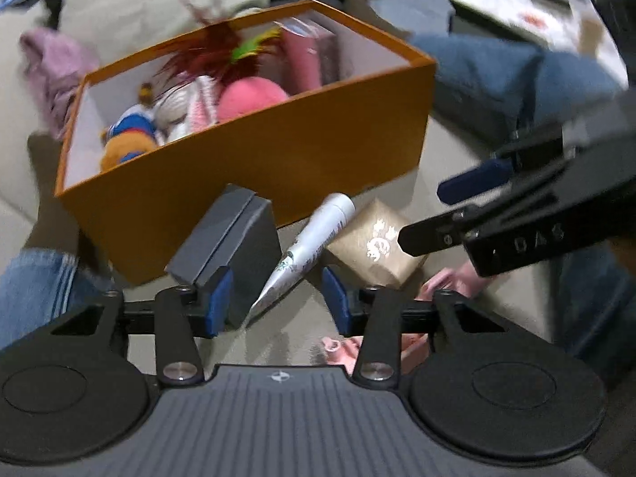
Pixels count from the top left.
### which of the grey box at column 236, row 235 and the white squeeze tube at column 336, row 208 does the camera see from farther away
The white squeeze tube

### Do you know how wide the white squeeze tube at column 336, row 208 is? Use centimeters.
~2.1 cm

### What's the range from the camera to the fluffy round pink pom-pom toy at column 251, row 93? Use centimeters.
~32.3 cm

